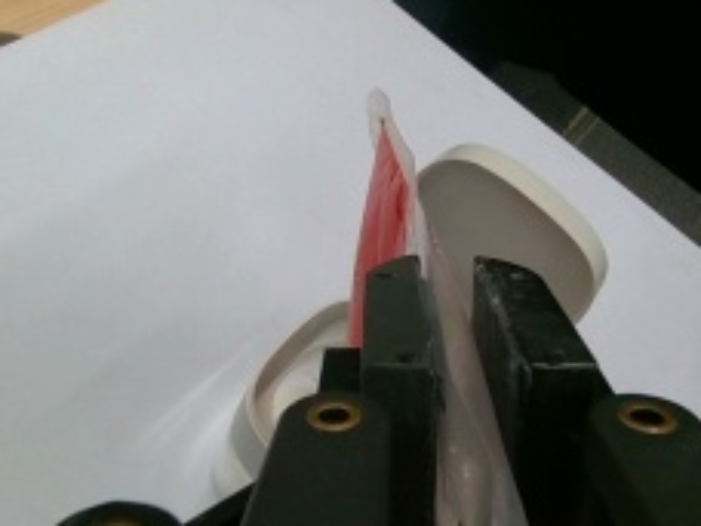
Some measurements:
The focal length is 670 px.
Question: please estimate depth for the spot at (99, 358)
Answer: 32 centimetres

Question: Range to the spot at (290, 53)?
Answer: 47 centimetres

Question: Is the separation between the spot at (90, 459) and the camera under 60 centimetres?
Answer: yes

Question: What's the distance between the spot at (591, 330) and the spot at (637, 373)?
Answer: 4 centimetres

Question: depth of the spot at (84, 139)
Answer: 39 centimetres

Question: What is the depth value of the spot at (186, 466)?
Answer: 31 centimetres

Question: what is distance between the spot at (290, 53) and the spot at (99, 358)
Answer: 25 centimetres

